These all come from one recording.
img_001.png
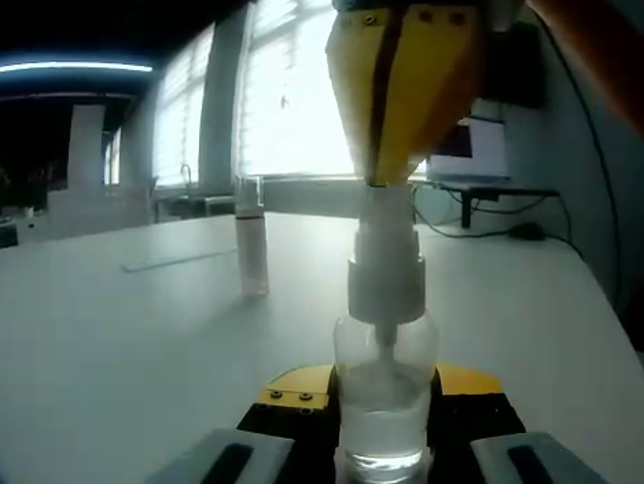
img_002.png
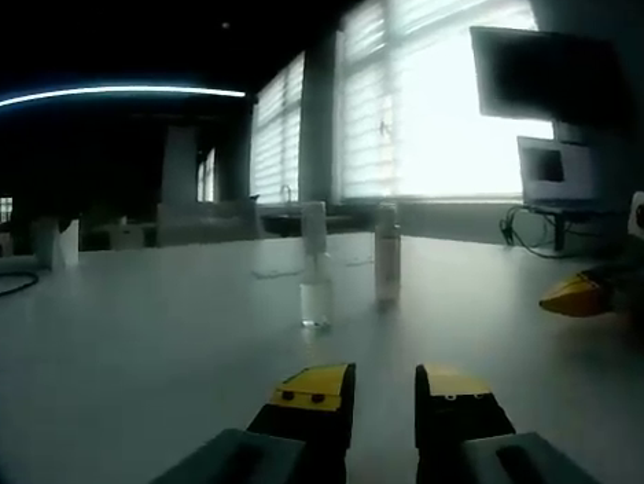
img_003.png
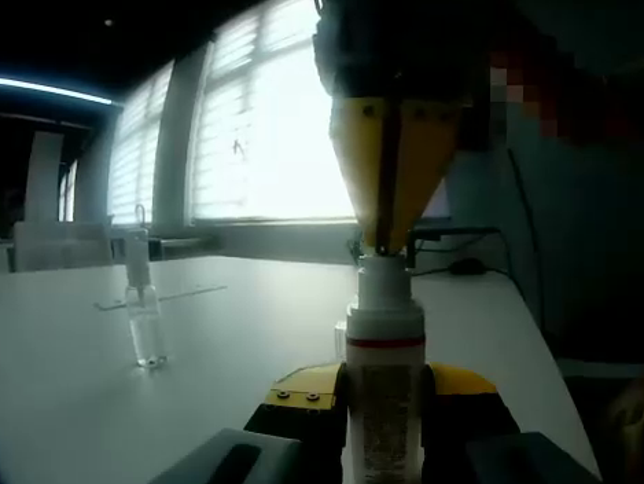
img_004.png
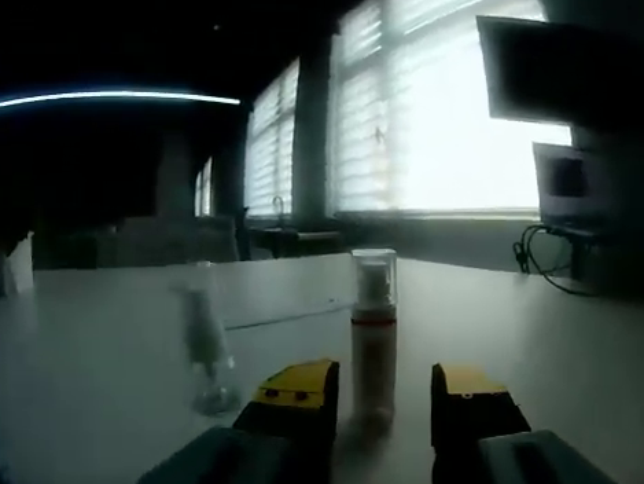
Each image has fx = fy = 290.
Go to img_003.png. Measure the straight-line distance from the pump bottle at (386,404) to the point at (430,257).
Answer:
113.8 cm
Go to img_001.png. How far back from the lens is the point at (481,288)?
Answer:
28.5 cm
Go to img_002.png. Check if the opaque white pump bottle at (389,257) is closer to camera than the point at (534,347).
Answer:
no
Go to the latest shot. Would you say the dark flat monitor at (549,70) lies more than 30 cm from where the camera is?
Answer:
yes
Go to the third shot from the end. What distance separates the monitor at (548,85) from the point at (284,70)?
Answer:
358.4 cm
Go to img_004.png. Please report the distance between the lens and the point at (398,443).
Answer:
14.8 cm
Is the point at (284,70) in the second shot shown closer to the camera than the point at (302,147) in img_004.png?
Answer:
no
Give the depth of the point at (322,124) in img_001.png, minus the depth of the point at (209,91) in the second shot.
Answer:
-183.5 cm
